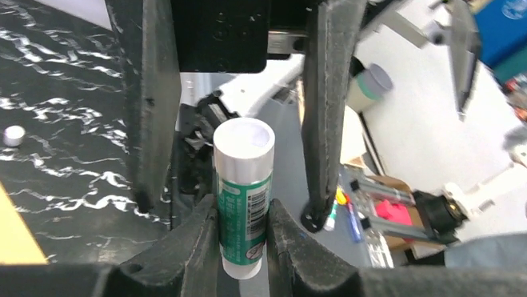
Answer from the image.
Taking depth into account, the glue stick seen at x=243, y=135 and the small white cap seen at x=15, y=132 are 48.3cm apart.
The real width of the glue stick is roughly 1.8cm.
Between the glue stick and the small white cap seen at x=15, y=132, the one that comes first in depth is the glue stick.
